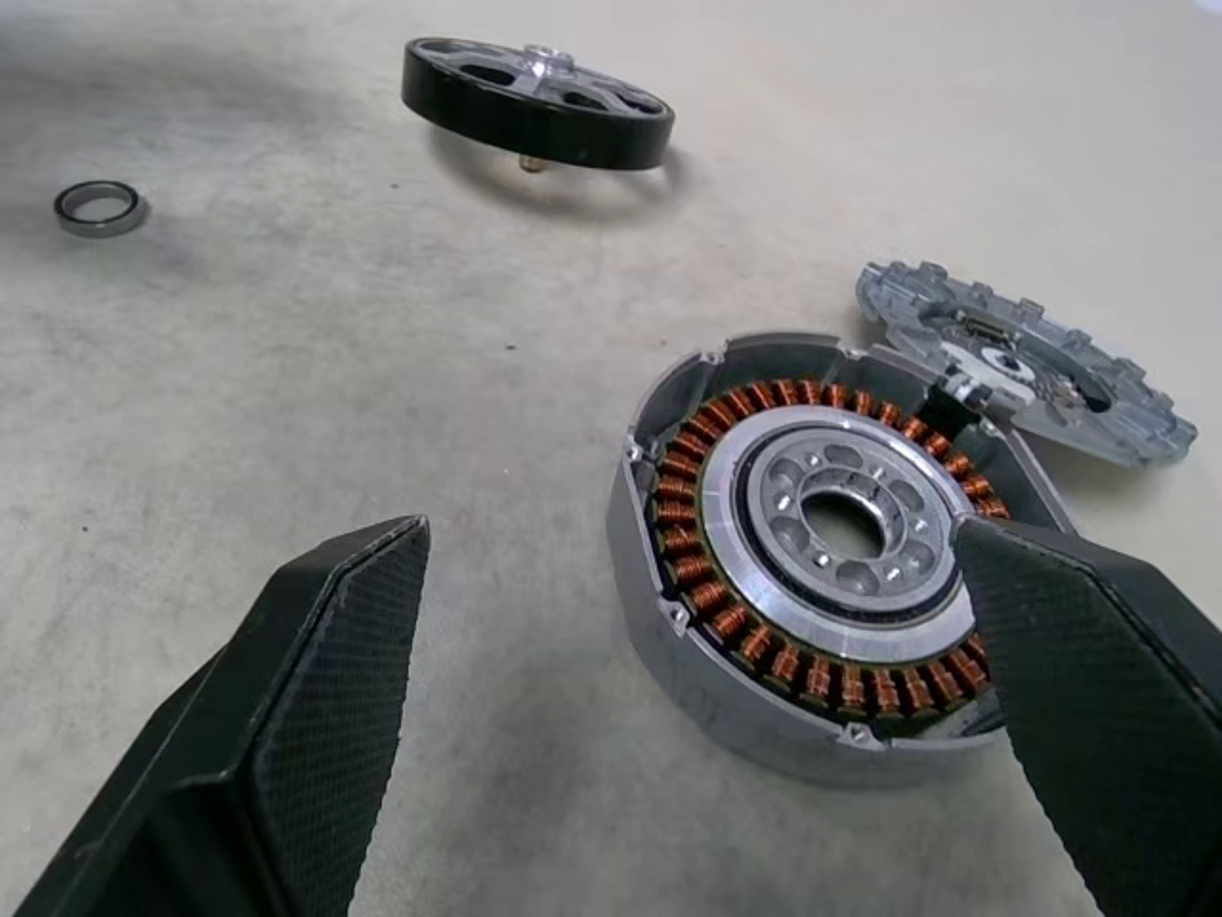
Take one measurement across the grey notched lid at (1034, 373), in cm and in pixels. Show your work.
Real size ≈ 9.2 cm
Edge pixels: (862, 273), (1181, 458)
Size in the image = √((1181 - 862)² + (458 - 273)²) = 369 px
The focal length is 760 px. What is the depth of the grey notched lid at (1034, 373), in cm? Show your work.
Depth = focal length · real size / size in the image = 760 · 9.2 / 369 = 18.9 cm
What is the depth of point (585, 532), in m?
0.160
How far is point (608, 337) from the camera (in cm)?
20.2
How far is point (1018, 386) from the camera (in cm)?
18.1
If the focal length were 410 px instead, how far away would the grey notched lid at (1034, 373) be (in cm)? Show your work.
Depth = focal length · real size / size in the image = 410 · 9.2 / 369 = 10.2 cm
